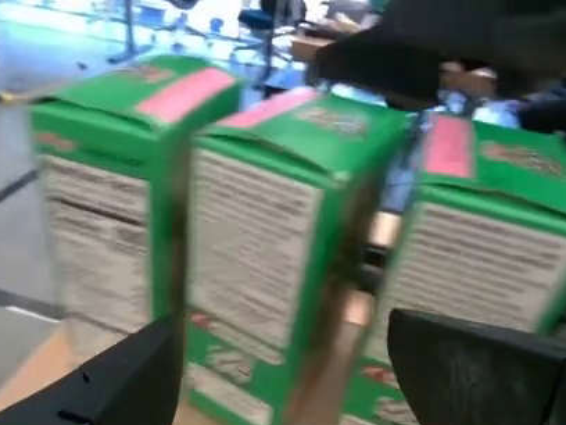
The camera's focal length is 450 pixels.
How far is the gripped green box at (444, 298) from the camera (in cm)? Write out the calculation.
True span ≈ 4.3 cm
Opposite edges: (384, 279), (548, 331)
Span in pixels = √((548 - 384)² + (331 - 279)²) = 172 px
Distance from the camera = focal length × true span / span in pixels = 450 × 4.3 / 172 = 11.2 cm
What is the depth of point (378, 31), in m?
0.15
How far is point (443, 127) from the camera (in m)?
0.14
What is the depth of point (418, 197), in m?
0.11
